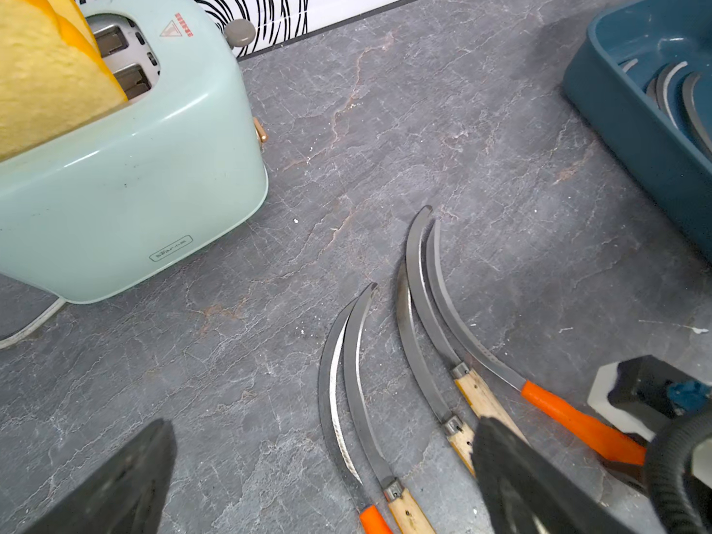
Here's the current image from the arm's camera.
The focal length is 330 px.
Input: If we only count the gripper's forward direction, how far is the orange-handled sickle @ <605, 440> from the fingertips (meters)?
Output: The orange-handled sickle @ <605, 440>: 0.110 m.
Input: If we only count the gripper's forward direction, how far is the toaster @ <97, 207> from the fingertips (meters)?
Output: The toaster @ <97, 207>: 0.142 m.
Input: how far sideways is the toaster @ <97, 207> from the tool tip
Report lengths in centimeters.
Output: From here, 15.0 cm left.
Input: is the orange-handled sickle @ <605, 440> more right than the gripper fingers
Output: yes
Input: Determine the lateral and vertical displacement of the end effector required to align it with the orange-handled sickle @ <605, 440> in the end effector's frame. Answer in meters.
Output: Move 0.234 m right and 0.168 m down.
